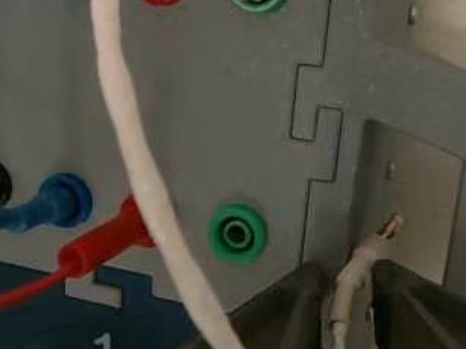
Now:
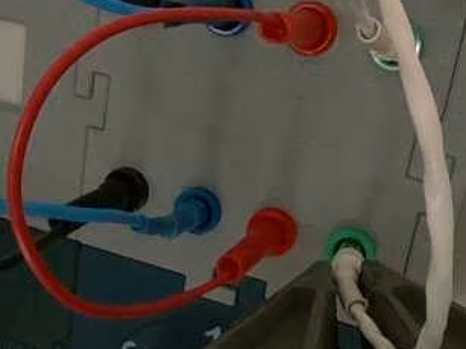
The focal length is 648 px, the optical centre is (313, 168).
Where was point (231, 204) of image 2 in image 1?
[100, 189]
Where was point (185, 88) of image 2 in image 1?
[35, 59]
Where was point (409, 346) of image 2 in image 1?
on the gripper
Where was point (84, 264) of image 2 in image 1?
out of view
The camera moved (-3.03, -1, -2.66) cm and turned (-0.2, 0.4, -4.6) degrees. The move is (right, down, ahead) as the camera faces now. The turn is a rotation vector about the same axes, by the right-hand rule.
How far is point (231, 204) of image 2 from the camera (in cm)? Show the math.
Same point in image 1: (100, 189)
Lens distortion: small
Without the rotation = (100, 189) rotated by (0.2, -0.4, 4.6) degrees = (94, 169)
Parallax in x = 94 - 231 = -137 px
Pixels from centre = 94 - 313 = -219 px
Depth = (focal length * move right - pixels from centre * move ahead) / parallax = (648 * (-3.03) - (-219) * (-2.66)) / (-137) = (-1963.44 - 582.54) / (-137) = -2545.98 / (-137) = 18.6 cm
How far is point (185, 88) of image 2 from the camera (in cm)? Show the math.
Same point in image 1: (35, 59)
Lens distortion: small
Without the rotation = (35, 59) rotated by (0.2, -0.4, 4.6) degrees = (39, 34)
Parallax in x = 39 - 185 = -146 px
Pixels from centre = 39 - 313 = -274 px
Depth = (focal length * move right - pixels from centre * move ahead) / parallax = (648 * (-3.03) - (-274) * (-2.66)) / (-146) = (-1963.44 - 728.84) / (-146) = -2692.28 / (-146) = 18.4 cm
